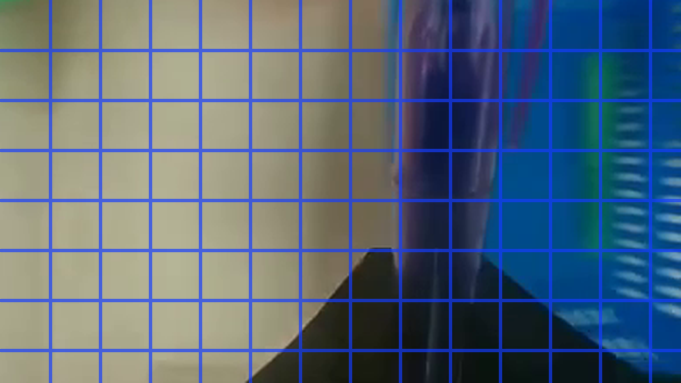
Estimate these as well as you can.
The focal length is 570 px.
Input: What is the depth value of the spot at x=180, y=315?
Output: 248 millimeters.
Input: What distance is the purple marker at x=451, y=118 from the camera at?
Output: 68 millimeters.
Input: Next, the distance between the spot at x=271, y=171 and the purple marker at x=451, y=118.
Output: 181 millimeters.
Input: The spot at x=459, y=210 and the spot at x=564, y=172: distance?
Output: 189 millimeters.
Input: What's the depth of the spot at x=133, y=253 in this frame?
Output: 245 millimeters.
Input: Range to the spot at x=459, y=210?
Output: 74 millimeters.
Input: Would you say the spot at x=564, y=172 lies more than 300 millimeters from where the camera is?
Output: No.
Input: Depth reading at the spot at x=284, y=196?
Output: 245 millimeters.
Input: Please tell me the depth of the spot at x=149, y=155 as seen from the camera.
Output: 241 millimeters.
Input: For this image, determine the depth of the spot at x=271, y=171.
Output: 243 millimeters.
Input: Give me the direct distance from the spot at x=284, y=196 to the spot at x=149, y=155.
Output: 59 millimeters.
